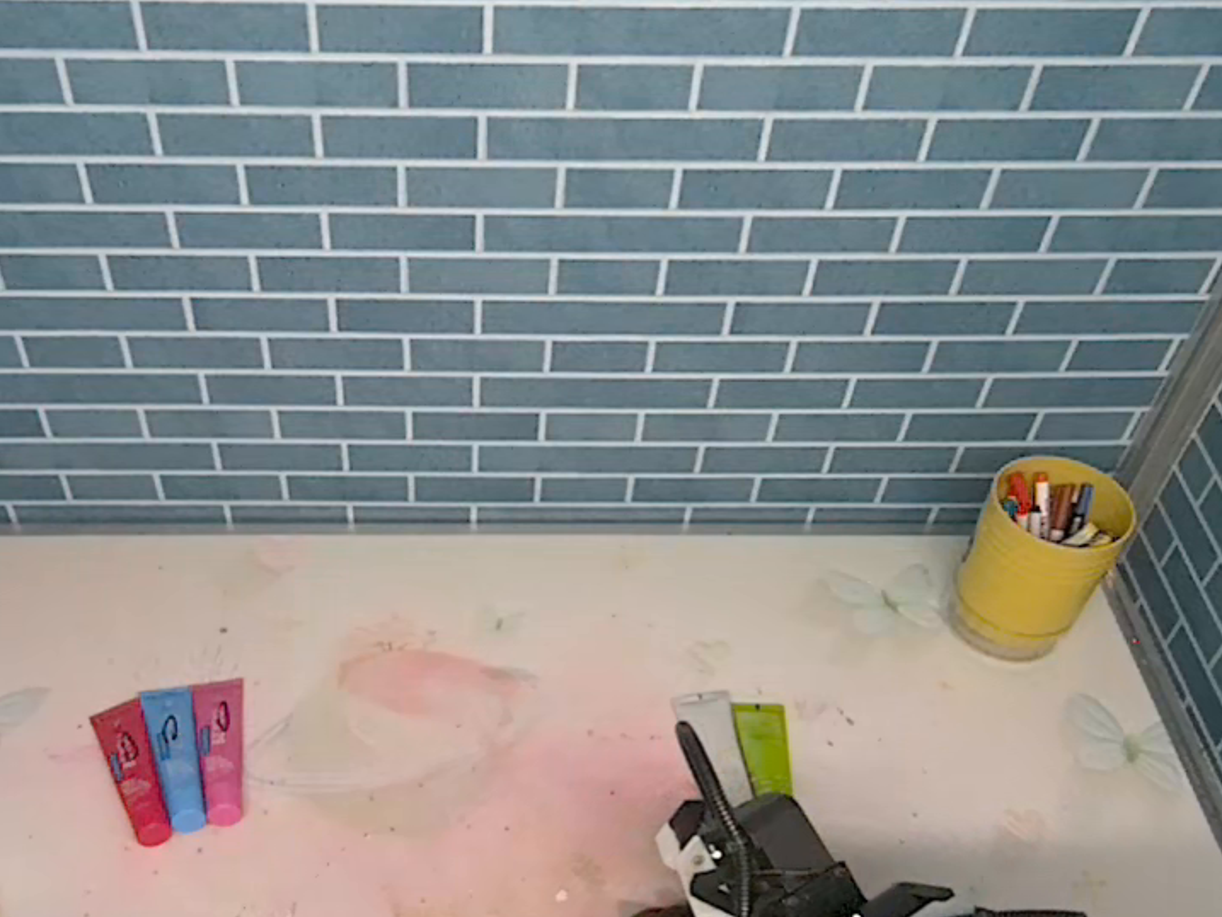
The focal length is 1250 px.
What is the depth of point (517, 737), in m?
1.087
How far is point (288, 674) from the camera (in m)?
1.124
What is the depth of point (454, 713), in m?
1.102
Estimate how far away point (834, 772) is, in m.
1.062
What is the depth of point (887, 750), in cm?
107.6
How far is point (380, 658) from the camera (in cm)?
114.0
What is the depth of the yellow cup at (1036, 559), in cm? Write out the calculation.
Physical span: about 11.7 cm
Edge pixels: (967, 536), (1105, 582)
Span in the image = sqrt((1105 - 967)^2 + (582 - 536)^2) = 145 px
Distance = focal length * physical span / span in the image = 1250 * 11.7 / 145 = 100.9 cm
